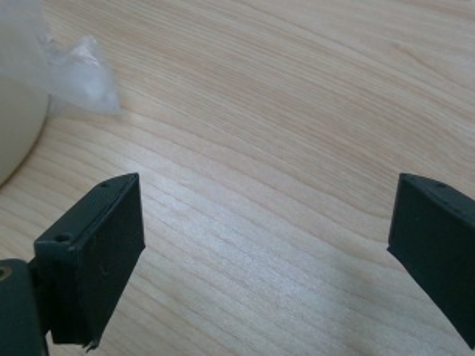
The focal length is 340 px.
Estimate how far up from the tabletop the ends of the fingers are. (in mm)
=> 26 millimeters
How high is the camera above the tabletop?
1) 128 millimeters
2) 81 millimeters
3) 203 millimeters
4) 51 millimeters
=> 1
